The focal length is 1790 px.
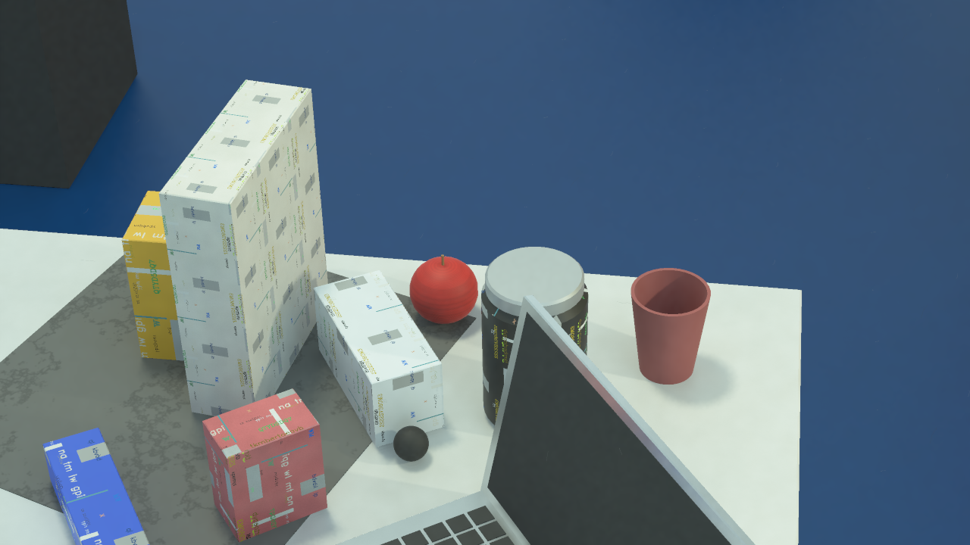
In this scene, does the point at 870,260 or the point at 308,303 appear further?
the point at 870,260

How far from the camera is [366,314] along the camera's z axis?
4.949 feet

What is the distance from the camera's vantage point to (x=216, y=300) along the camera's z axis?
1432 millimetres

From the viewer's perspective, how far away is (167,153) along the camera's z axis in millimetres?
2949

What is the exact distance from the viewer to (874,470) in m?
2.317

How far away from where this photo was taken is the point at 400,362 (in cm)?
145.7

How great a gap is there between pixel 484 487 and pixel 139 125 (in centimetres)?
175.7

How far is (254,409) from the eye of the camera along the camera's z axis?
4.537ft

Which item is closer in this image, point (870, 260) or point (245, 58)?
point (870, 260)

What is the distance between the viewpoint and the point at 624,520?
4.064 feet

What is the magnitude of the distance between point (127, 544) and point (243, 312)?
0.686 ft

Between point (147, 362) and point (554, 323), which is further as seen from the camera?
point (147, 362)

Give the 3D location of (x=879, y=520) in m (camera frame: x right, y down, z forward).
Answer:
(0.494, 0.311, 2.244)

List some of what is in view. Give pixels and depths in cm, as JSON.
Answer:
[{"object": "ball", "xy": [411, 443], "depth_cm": 144.8}]

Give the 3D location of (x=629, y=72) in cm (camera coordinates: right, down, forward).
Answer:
(25.3, -35.1, 313.4)

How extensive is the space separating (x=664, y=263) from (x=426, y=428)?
124.5 cm

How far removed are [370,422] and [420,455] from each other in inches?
2.04

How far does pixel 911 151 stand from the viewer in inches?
114.92
